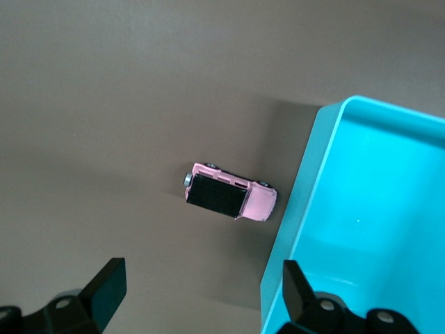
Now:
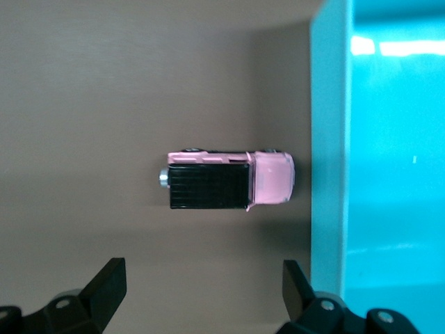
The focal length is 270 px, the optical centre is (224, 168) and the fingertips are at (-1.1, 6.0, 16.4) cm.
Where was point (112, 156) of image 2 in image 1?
[154, 150]
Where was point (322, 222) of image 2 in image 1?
[283, 240]
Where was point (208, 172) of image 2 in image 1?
[219, 186]
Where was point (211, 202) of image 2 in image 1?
[214, 206]
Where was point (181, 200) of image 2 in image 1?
[195, 199]
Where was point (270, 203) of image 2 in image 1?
[252, 219]
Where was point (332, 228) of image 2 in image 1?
[287, 247]
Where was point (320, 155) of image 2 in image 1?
[295, 197]
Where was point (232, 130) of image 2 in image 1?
[242, 161]
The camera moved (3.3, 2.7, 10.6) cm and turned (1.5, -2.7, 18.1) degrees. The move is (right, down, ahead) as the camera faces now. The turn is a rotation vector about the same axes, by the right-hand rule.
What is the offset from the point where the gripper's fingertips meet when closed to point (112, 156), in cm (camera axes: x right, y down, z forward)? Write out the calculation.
Same point in image 1: (154, 150)
Lens distortion: small
Without the rotation = (154, 150) rotated by (-1.5, 2.7, -18.1) degrees = (166, 178)
Shift in x = 166 - 112 = 54 px
Pixels from centre = 166 - 224 = -58 px
Depth = (focal length · move right - pixels from centre · move ahead) / shift = (270 · 3.3 - (-58) · 10.6) / 54 = (891 - (-614.8)) / 54 = 1505.8 / 54 = 27.9 cm
Right of the camera = (x - centre x) · depth / focal length = (112 - 224) · 27.9 / 270 = -11.6 cm
Down from the camera = (y - centre y) · depth / focal length = (156 - 168) · 27.9 / 270 = -1.2 cm
Offset = (right, down, depth) - fingertips = (-11.6, -1.2, 27.9) - (-1.1, 6.0, 16.4) = (-10.5, -7.2, 11.5) cm
Between the fingers? no
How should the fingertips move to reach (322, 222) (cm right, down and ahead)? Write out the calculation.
Same point in image 1: (283, 240)
Lens distortion: small
Without the rotation = (283, 240) rotated by (-1.5, 2.7, -18.1) degrees = (318, 224)
Shift in x = 318 - 322 = -4 px, too small to triangulate
Estimated depth ≈ 24.6 cm
Right of the camera ≈ 9.1 cm
Down from the camera ≈ 5.0 cm
Offset = (right, down, depth) - fingertips = (9.1, 5.0, 24.6) - (-1.1, 6.0, 16.4) = (10.2, -1.0, 8.2) cm
Between the fingers? no
